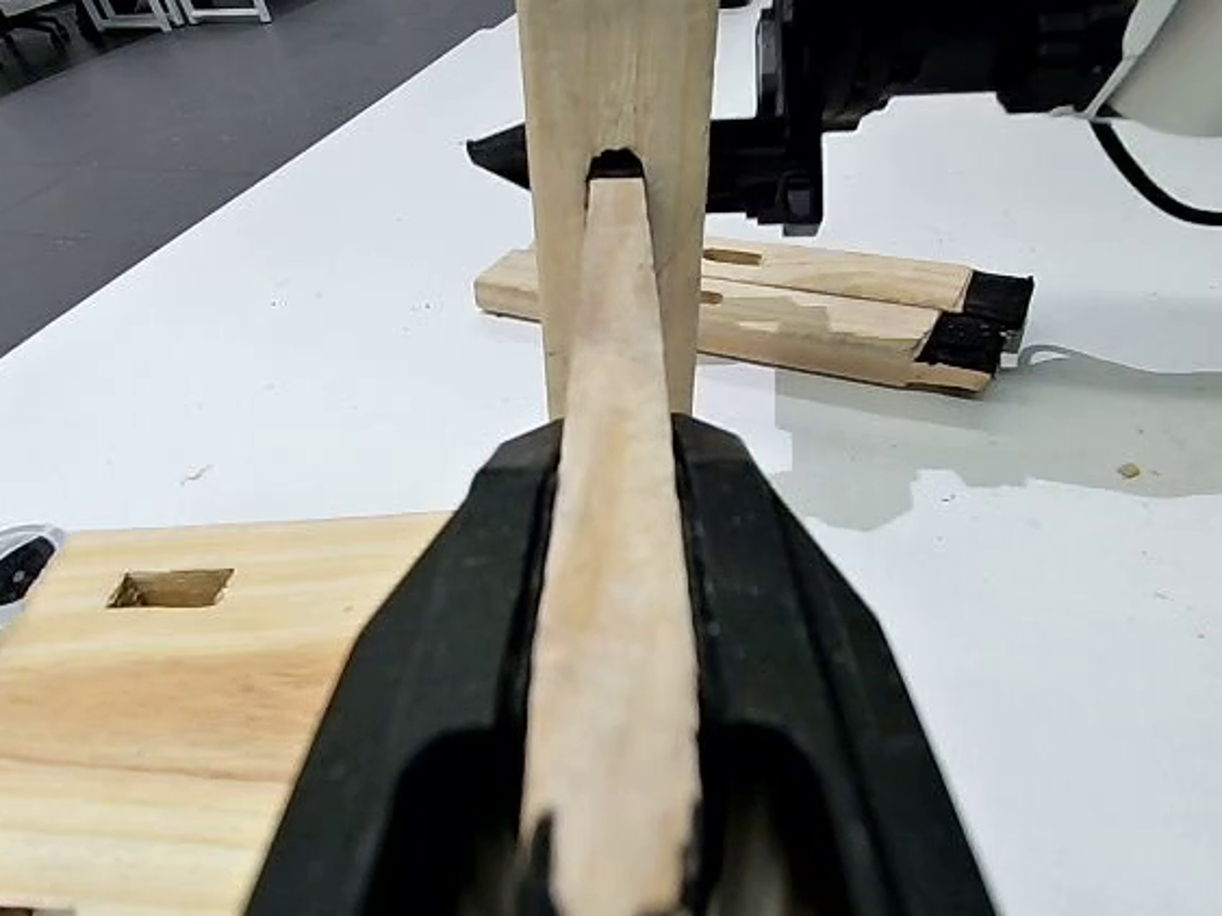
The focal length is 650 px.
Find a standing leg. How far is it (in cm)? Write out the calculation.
Location: (613, 111)
Opposite edges: (530, 146), (706, 146)
Apparent size = 706 - 530 = 176 px
Physical size ≈ 3.5 cm
Depth = focal length × physical size / apparent size = 650 × 3.5 / 176 = 12.9 cm
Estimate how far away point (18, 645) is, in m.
0.188
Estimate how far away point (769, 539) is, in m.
0.066
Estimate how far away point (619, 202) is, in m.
0.122
